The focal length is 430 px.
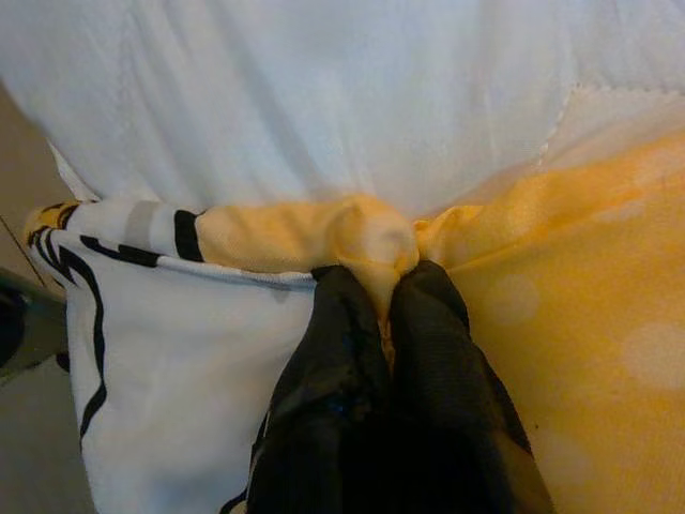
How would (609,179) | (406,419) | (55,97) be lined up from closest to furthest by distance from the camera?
1. (406,419)
2. (609,179)
3. (55,97)

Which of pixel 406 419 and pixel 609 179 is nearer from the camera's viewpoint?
pixel 406 419

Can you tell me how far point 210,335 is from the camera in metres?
0.114

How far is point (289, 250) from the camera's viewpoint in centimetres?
10.1

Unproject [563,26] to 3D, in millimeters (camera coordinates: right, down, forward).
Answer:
(50, -51, 96)

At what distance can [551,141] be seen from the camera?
97mm

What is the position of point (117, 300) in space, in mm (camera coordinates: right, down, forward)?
(-66, 14, 126)

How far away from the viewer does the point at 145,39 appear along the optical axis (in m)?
0.111

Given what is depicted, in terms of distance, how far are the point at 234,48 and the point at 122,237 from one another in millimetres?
60

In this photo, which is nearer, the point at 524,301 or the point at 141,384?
the point at 524,301

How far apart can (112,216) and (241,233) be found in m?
0.044

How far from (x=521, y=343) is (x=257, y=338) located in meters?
0.063

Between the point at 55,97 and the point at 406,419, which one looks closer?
the point at 406,419

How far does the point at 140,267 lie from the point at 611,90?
0.419 ft

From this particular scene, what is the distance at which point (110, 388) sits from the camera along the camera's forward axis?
127mm

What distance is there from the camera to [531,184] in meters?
0.091

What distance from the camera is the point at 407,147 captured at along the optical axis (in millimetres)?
100

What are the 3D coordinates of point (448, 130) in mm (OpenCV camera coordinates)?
(25, -28, 99)

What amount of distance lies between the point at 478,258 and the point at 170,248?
7.9 cm

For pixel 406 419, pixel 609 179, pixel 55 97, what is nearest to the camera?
pixel 406 419

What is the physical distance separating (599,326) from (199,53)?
11.0 centimetres

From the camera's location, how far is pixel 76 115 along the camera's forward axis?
0.397ft

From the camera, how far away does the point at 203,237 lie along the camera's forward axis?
11.1 centimetres
